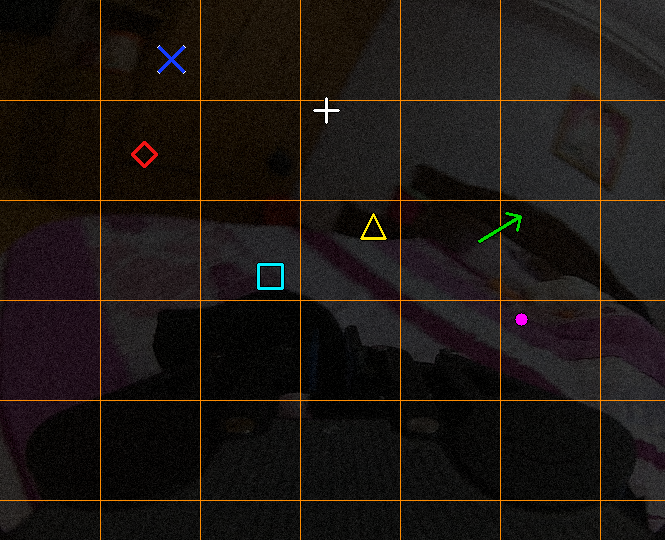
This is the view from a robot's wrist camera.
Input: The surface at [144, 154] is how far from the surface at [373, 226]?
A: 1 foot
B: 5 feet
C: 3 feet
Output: B
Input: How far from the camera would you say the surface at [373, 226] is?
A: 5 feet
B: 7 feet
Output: B
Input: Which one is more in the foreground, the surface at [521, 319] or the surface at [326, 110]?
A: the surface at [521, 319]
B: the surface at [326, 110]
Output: A
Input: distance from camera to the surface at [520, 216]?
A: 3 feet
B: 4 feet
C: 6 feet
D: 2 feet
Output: C
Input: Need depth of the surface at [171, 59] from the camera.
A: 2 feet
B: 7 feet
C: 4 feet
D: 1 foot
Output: C
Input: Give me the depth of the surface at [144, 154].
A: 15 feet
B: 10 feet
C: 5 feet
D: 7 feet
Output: C
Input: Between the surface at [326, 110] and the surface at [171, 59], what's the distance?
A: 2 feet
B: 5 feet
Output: B
